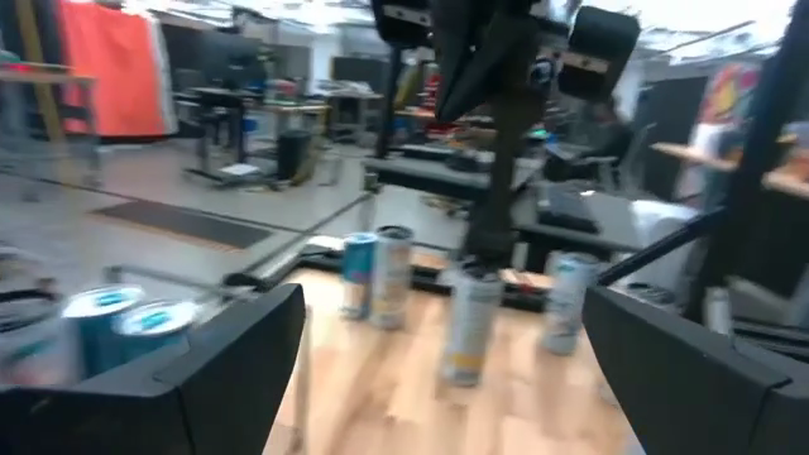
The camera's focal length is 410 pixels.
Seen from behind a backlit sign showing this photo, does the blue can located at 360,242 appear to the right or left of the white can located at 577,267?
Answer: right
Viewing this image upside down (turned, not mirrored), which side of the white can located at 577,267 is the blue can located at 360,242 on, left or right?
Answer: right
